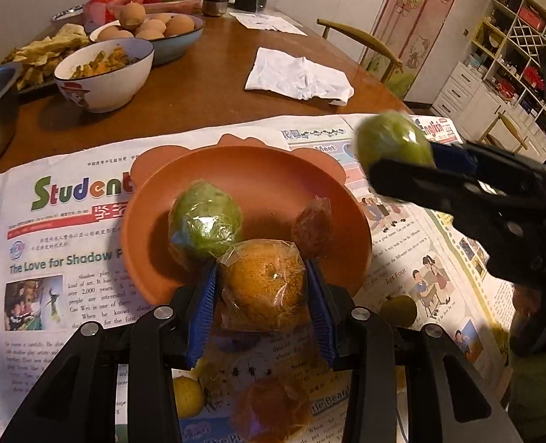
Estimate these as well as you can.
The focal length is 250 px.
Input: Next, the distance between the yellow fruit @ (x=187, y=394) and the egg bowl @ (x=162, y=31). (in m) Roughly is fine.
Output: ~0.41 m
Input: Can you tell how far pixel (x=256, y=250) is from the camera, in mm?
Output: ~109 mm
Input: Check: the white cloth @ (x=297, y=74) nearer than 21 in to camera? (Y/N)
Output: Y
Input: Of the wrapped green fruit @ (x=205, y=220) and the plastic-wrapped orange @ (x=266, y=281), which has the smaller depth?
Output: The plastic-wrapped orange
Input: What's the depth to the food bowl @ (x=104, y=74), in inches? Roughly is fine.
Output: ~6 in
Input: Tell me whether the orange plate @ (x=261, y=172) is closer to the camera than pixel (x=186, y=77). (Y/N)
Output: Y
